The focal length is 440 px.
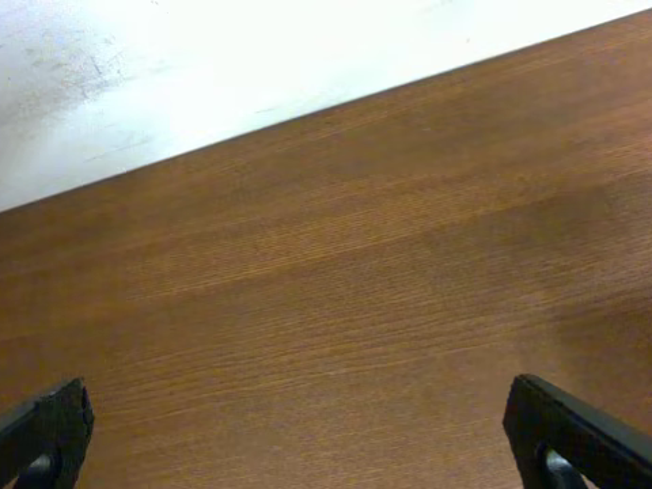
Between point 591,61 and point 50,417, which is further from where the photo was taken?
point 591,61

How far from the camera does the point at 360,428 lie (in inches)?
14.06

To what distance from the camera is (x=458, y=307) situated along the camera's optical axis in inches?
14.60

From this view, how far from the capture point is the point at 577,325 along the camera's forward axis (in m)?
0.353

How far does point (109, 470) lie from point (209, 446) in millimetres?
98

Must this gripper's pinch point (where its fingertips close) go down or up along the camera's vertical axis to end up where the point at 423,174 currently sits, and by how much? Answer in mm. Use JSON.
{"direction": "up", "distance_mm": 98}

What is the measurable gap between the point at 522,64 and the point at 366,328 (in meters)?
0.286

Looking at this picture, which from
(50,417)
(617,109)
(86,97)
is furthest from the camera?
(617,109)

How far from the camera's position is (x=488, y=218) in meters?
0.387

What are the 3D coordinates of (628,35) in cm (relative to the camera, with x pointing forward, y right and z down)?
(41.1, 27.3, -18.9)

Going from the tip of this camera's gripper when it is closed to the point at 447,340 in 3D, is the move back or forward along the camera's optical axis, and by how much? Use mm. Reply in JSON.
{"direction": "forward", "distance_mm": 270}

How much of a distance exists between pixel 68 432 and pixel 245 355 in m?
0.312

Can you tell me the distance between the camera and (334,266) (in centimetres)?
39.8

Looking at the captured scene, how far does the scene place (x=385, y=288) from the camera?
1.263 feet

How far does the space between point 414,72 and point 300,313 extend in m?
0.250

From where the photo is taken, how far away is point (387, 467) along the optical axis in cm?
34.7

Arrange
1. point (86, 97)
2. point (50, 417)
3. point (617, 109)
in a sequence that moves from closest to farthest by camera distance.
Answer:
point (50, 417) → point (86, 97) → point (617, 109)

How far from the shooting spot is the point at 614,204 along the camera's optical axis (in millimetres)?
373

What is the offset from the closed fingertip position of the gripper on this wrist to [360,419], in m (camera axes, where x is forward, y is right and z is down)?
(0.264, 0.034, 0.108)

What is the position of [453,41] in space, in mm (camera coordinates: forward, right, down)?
(395, 112, -180)

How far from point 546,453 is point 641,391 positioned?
322mm

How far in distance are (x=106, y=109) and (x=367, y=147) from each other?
23.7 centimetres

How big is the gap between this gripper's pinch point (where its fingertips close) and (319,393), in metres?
0.290

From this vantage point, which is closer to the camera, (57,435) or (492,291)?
(57,435)

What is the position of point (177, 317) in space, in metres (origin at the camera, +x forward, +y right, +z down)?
(0.410, -0.141, 0.069)

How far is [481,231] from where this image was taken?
0.385 metres

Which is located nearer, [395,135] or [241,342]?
[241,342]
